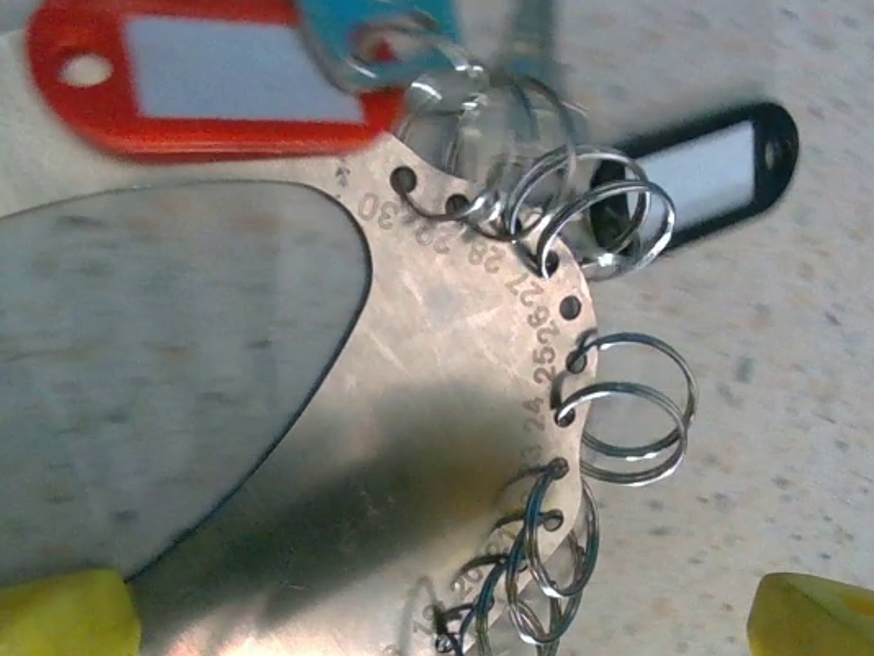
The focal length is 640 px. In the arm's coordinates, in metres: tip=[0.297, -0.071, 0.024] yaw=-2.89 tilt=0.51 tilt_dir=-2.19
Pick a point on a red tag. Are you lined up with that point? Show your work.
Red tag: at (197, 85)
Going straight down, the gripper lands at: (396, 558)
Offset right in the picture: about -0.028 m
Offset up in the picture: about 0.073 m
Picture right, in the arm's axes = (cos(yaw), sin(yaw)) = (cos(-2.89), sin(-2.89)) = (-0.969, -0.249)
Picture up, in the arm's axes = (-sin(yaw), cos(yaw)) = (0.249, -0.969)
Move = offset right * picture right + offset up * picture up = -0.028 * (-0.969, -0.249) + 0.073 * (0.249, -0.969) = (0.045, -0.064) m
Goal = tip + move = (0.297, -0.071) + (0.045, -0.064) = (0.342, -0.135) m
Length of the move = sqrt(0.045^2 + (-0.064)^2) = 0.078 m
Lined up (within 0.02 m)? 0.078 >= 0.02, so no
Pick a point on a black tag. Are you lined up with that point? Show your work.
Black tag: at (704, 167)
Going straight down, the gripper lands at: (396, 558)
Offset right in the picture: about 0.062 m
Offset up in the picture: about 0.067 m
Picture right, in the arm's axes = (cos(yaw), sin(yaw)) = (cos(-2.89), sin(-2.89)) = (-0.969, -0.249)
Picture up, in the arm's axes = (-sin(yaw), cos(yaw)) = (0.249, -0.969)
Move = offset right * picture right + offset up * picture up = 0.062 * (-0.969, -0.249) + 0.067 * (0.249, -0.969) = (-0.043, -0.080) m
Goal = tip + move = (0.297, -0.071) + (-0.043, -0.080) = (0.254, -0.151) m
Length of the move = sqrt((-0.043)^2 + (-0.080)^2) = 0.091 m
Lined up (within 0.02 m)? 0.091 >= 0.02, so no
